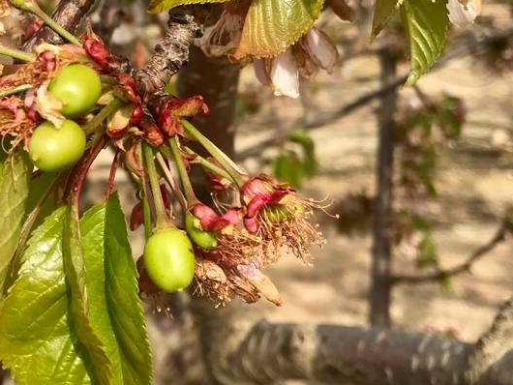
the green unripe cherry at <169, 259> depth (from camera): 16 cm
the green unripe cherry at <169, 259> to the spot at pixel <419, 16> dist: 7 cm
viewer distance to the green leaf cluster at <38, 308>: 16 cm
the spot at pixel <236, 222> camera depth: 17 cm
